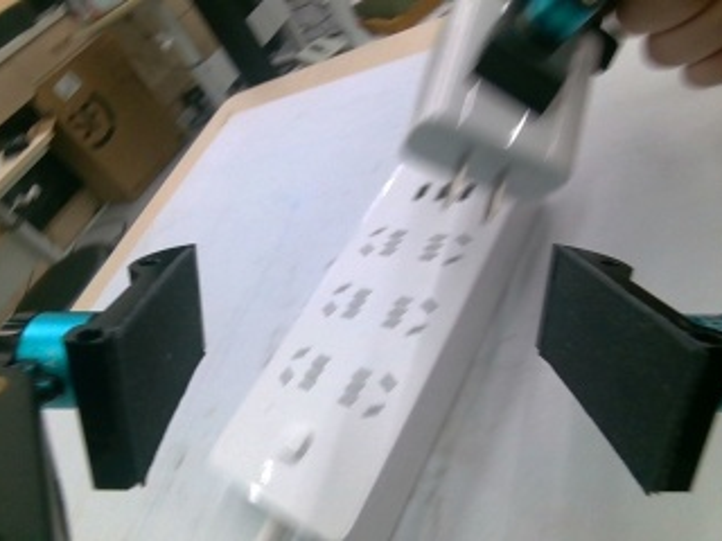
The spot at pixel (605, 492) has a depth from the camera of 18.0 centimeters.
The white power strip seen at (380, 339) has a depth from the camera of 23.1 centimeters.
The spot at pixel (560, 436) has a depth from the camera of 19.9 centimeters.
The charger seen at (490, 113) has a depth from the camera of 14.0 centimeters.
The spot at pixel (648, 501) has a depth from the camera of 17.4 centimeters.
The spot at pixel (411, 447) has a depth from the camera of 20.3 centimeters.
